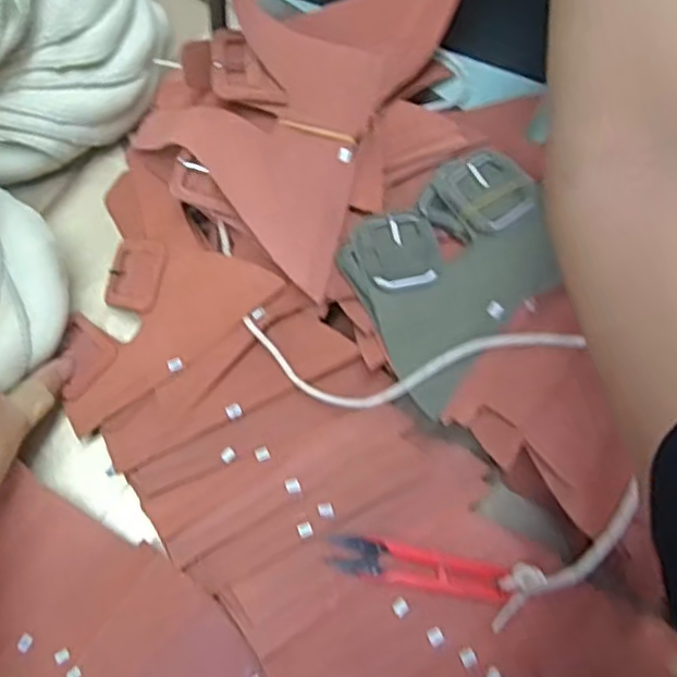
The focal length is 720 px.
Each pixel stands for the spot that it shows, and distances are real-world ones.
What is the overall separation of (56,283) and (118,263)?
2.00 inches

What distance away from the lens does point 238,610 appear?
407 millimetres

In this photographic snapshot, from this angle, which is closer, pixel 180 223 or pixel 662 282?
pixel 662 282

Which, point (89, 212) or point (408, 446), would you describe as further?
point (89, 212)

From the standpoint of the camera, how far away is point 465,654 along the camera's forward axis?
408mm

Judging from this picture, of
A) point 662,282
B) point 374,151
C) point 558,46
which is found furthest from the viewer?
point 374,151

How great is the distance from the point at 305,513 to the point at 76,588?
0.141 meters

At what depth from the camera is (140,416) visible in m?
0.429

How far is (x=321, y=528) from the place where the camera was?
414 millimetres

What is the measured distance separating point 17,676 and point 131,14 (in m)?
0.414

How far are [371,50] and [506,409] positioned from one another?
236mm

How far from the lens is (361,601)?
0.408 meters

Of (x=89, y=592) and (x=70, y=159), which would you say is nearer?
(x=89, y=592)

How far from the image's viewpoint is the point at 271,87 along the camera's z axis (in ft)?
1.435

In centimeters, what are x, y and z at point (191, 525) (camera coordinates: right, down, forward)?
(-8.9, 11.1, 42.0)

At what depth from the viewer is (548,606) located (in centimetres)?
42.3

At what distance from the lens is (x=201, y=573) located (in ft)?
1.363

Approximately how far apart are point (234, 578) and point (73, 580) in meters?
0.095

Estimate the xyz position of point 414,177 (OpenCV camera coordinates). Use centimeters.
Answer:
(4.5, -10.0, 45.9)

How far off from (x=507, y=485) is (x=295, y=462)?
0.141 m

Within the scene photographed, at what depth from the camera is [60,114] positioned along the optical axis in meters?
0.453

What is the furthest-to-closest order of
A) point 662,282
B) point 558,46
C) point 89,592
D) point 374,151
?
point 374,151
point 89,592
point 558,46
point 662,282

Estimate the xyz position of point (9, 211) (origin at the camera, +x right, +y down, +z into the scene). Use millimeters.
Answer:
(-210, -81, 430)
